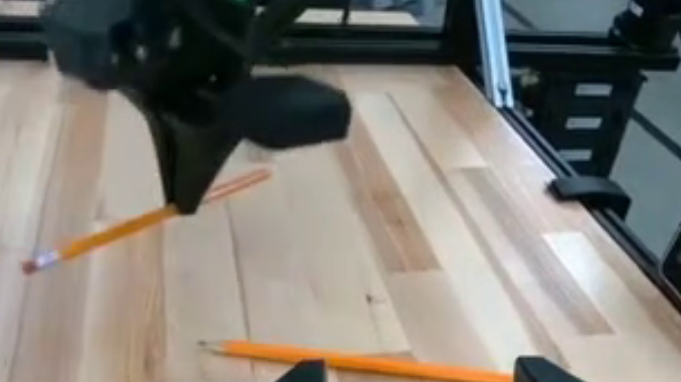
Q1. In three-dimensional space, how far apart are point [94, 168] and point [41, 150]? [cm] Leave out the unit.
A1. 5.0

Q2. Compute the norm of the vector from point [554, 228] to point [311, 316]. [cm] Leave out the unit.
A2. 21.3

Q3. From where this photo was taken, how far away is point [41, 150]? [cm] Leave out the unit.
A3. 56.1

Q4. Could you figure out which of point [94, 168] and point [311, 316] is farther away?
A4. point [94, 168]

Q5. How much distance separates the camera from point [554, 228]? [cm] Leave out the unit.
A5. 53.3

Q6. Point [456, 217] is how far from the camera? [cm] Leave out the unit.
A6. 53.3

